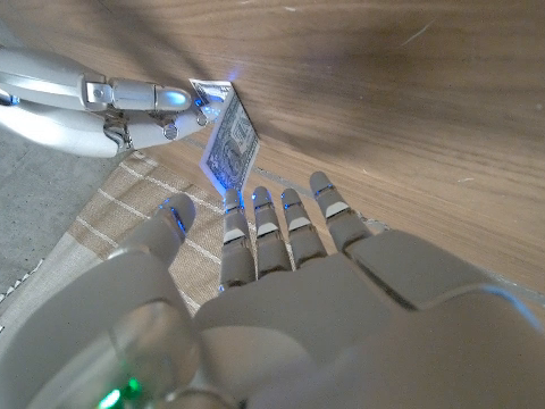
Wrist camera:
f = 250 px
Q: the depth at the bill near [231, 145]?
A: approx. 23.0cm
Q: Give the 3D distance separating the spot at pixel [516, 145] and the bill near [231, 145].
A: approx. 18.5cm
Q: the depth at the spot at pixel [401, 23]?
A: approx. 11.7cm
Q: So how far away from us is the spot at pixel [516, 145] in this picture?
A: approx. 13.0cm
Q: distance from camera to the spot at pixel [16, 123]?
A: approx. 17.0cm
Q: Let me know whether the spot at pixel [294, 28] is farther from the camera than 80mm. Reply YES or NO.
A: YES
